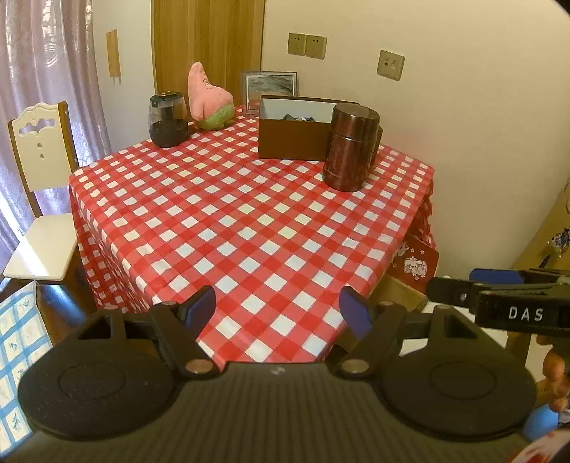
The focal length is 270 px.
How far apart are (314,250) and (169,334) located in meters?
0.42

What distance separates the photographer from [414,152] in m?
0.82

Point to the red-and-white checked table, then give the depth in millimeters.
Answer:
[249,221], 531 millimeters

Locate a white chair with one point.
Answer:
(39, 185)

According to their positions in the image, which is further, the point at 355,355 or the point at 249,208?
the point at 249,208

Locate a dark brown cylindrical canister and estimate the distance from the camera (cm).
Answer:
(351, 146), 55.5 cm

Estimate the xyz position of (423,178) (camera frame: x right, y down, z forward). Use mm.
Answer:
(438, -149, 721)

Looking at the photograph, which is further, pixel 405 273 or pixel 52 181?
pixel 52 181

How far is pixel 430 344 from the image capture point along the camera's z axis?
6.2 cm

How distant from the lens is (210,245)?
473 millimetres

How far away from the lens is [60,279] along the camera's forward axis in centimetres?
72.9

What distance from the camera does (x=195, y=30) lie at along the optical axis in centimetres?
68.6

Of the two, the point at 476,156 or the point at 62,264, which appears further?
the point at 62,264

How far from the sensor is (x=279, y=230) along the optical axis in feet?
1.70

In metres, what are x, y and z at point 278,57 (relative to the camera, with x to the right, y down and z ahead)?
(-0.005, -0.702, 0.947)

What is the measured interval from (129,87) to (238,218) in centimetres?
81.1

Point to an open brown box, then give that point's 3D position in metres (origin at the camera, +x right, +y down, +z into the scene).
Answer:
(296, 128), at (0.043, -0.256, 0.659)

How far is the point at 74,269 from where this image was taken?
0.82 meters

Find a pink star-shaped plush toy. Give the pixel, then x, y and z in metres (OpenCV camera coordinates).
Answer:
(208, 98), at (-0.227, -0.414, 0.767)

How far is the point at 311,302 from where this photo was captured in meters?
0.40

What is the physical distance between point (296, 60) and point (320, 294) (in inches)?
35.95

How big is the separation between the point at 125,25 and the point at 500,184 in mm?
1455
